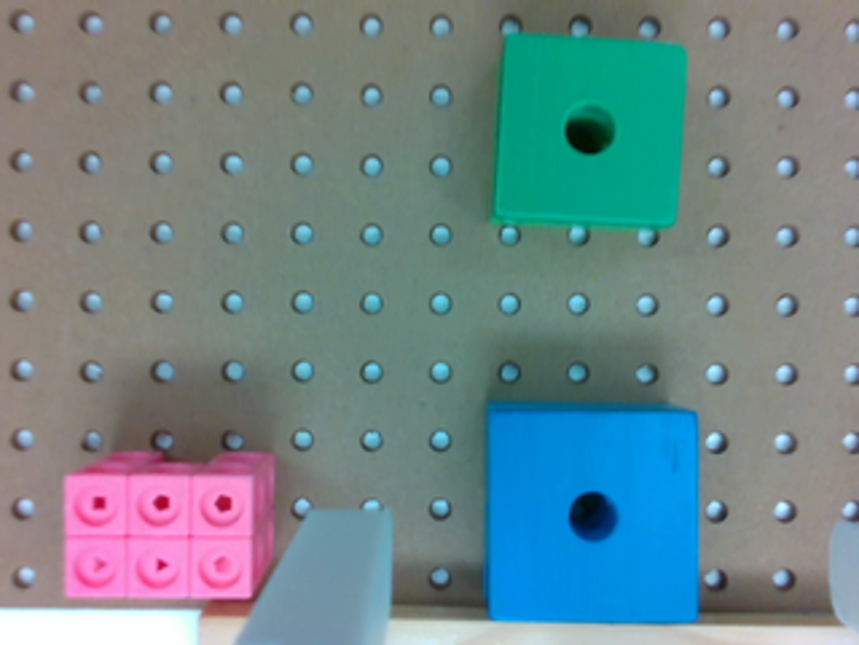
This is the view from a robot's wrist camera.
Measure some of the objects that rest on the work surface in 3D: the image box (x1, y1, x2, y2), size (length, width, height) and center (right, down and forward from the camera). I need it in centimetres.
- green cube: [491, 35, 687, 228]; [6.0, 6.0, 3.1]; [5.3, -6.3, 28.6] cm
- blue cube: [486, 403, 698, 624]; [7.1, 6.9, 3.2]; [5.3, 6.3, 28.7] cm

